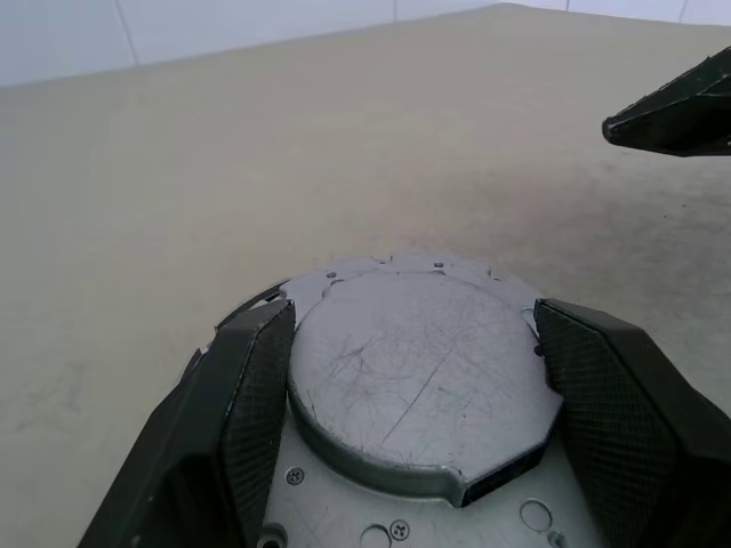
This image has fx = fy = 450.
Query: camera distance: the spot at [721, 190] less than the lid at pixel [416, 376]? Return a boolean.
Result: false
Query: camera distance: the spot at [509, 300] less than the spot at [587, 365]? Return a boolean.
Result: false
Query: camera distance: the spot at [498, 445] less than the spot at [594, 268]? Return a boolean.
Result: true
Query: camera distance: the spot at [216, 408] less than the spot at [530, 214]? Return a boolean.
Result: true
